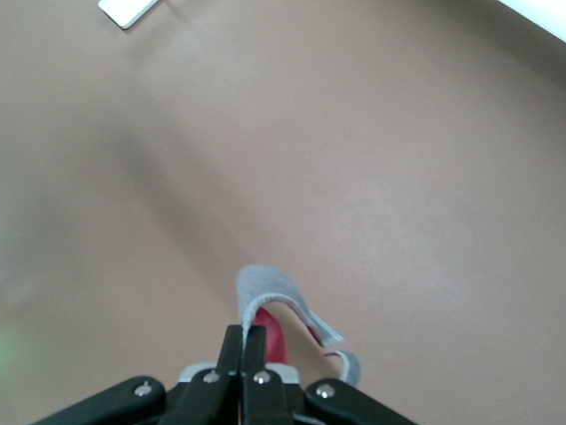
Find the distance between the spot at (339, 112) and the camera. Answer in mm.
=> approx. 575mm
Distance between the spot at (119, 377) and the spot at (339, 112) please
Answer in mm.
=> approx. 492mm
So is the spot at (405, 382) further from the camera than 200mm, would you say? (yes/no)
=> yes
